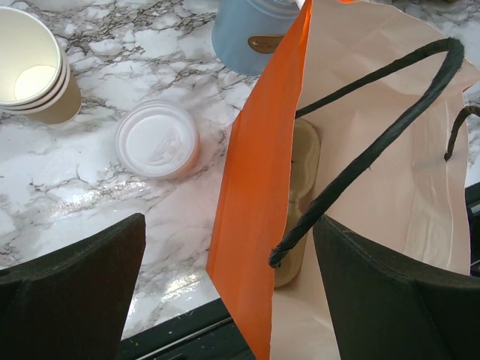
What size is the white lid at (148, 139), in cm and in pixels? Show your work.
Actual span: about 9.5 cm
Endpoints: (116, 139), (199, 139)
Span in the image = 199 - 116 = 83 px
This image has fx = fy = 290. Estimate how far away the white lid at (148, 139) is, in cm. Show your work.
Distance from the camera = focal length * actual span / span in the image = 290 * 9.5 / 83 = 33.2 cm
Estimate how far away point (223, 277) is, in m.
0.271
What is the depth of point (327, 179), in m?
0.355
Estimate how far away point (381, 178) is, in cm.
26.0
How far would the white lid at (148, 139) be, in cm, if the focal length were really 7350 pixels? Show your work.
Distance from the camera = focal length * actual span / span in the image = 7350 * 9.5 / 83 = 841.3 cm
